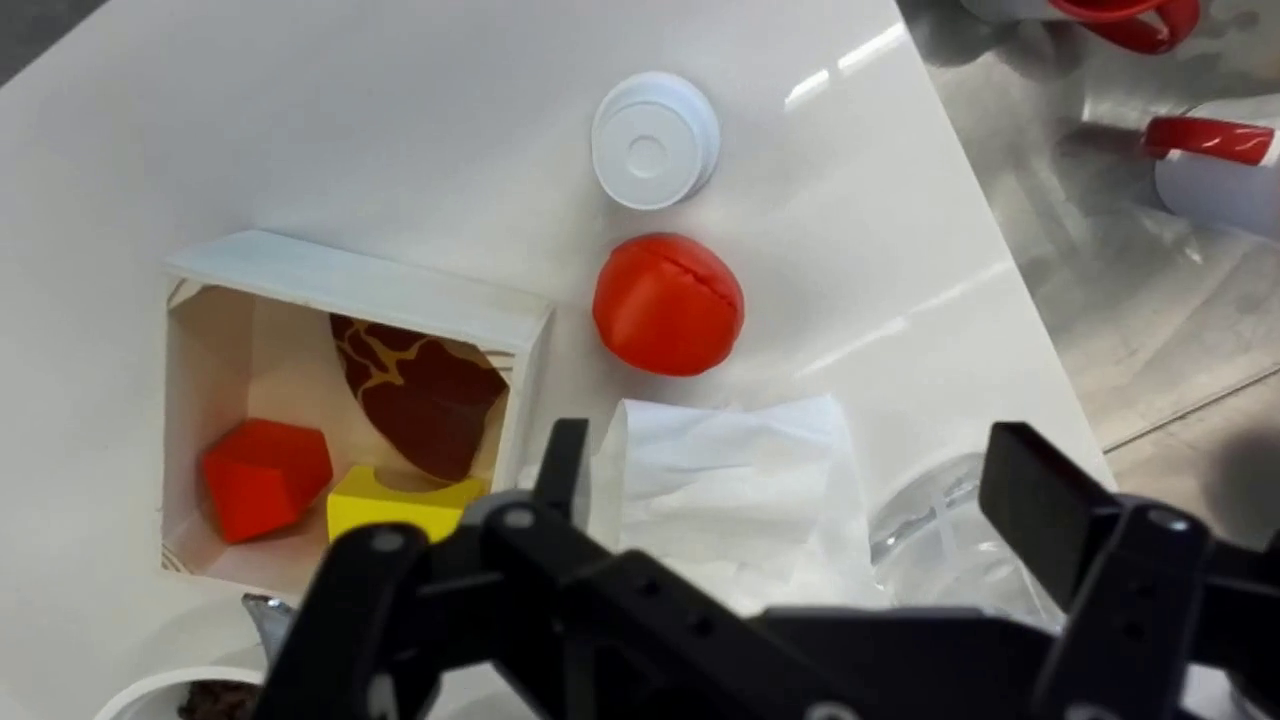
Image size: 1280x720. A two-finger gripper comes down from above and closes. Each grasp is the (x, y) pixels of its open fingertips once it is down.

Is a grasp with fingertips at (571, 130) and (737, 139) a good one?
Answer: Yes

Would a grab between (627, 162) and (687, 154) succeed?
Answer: No

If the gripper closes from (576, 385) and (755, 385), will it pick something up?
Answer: No

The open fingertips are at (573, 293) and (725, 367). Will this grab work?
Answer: No

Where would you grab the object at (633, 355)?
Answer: [[590, 257], [744, 333]]

